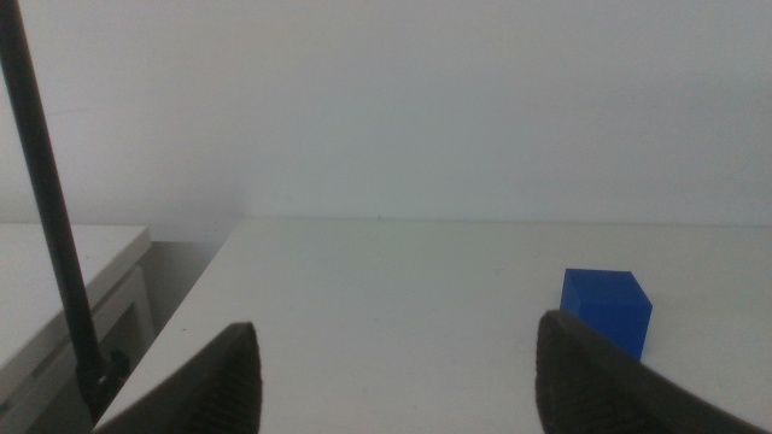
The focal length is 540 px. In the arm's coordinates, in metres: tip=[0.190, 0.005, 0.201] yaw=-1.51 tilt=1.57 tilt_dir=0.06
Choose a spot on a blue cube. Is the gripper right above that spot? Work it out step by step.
Blue cube: at (604, 299)
Where the gripper would land: below the picture
Error right in the picture ~ 0.152 m
Error up in the picture ~ 0.240 m
Picture right, in the arm's axes = (cos(yaw), sin(yaw)) = (cos(-1.51), sin(-1.51)) = (0.061, -0.998)
Picture up, in the arm's axes = (-sin(yaw), cos(yaw)) = (0.998, 0.061)
Move = error right * picture right + error up * picture up = 0.152 * (0.061, -0.998) + 0.240 * (0.998, 0.061) = (0.249, -0.137) m
Goal = tip + move = (0.190, 0.005) + (0.249, -0.137) = (0.439, -0.132) m
Distance to move = sqrt(0.249**2 + (-0.137)**2) = 0.284 m
Lined up (within 0.02 m)? 0.284 >= 0.02, so no
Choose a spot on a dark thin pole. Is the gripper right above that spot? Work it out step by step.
Dark thin pole: at (15, 50)
Where the gripper would land: below the picture
Error right in the picture ~ -0.270 m
Error up in the picture ~ 0.312 m
Picture right, in the arm's axes = (cos(yaw), sin(yaw)) = (cos(-1.51), sin(-1.51)) = (0.061, -0.998)
Picture up, in the arm's axes = (-sin(yaw), cos(yaw)) = (0.998, 0.061)
Move = error right * picture right + error up * picture up = -0.270 * (0.061, -0.998) + 0.312 * (0.998, 0.061) = (0.295, 0.288) m
Goal = tip + move = (0.190, 0.005) + (0.295, 0.288) = (0.485, 0.293) m
Distance to move = sqrt(0.295**2 + 0.288**2) = 0.412 m
Lined up (within 0.02 m)? 0.412 >= 0.02, so no
